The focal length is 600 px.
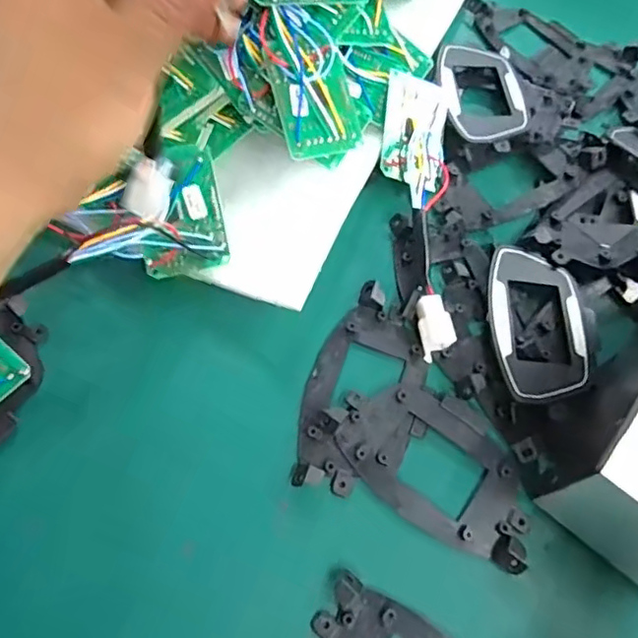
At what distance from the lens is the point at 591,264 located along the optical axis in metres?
0.38

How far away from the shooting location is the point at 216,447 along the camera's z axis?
337 mm

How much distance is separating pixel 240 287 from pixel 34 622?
0.20 metres

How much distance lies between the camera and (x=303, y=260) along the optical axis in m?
0.36

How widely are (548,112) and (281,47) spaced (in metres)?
0.21

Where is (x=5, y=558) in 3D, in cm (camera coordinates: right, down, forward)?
(-15.7, 12.0, 29.8)

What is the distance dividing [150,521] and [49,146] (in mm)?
204

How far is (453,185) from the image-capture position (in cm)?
40.9

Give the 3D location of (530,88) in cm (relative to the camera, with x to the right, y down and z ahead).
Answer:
(15.9, -17.4, 45.0)

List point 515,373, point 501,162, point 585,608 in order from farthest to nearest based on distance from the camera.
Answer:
1. point 501,162
2. point 515,373
3. point 585,608

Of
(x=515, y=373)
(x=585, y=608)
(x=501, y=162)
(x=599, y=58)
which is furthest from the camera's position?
(x=599, y=58)

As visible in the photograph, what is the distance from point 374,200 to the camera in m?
0.40

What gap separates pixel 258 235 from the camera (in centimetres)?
36.3

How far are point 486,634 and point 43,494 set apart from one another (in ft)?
0.78

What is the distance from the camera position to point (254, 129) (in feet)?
1.29

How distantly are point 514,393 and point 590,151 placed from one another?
19.0 cm

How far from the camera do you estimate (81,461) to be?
1.058 feet

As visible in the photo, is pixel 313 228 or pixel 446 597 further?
pixel 313 228

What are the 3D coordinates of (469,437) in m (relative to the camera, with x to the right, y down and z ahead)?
(0.084, 0.067, 0.335)

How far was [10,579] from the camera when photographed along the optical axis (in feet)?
0.97

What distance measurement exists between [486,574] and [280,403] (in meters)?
0.14

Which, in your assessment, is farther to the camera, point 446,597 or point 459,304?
point 459,304

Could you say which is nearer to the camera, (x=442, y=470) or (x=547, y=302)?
(x=442, y=470)
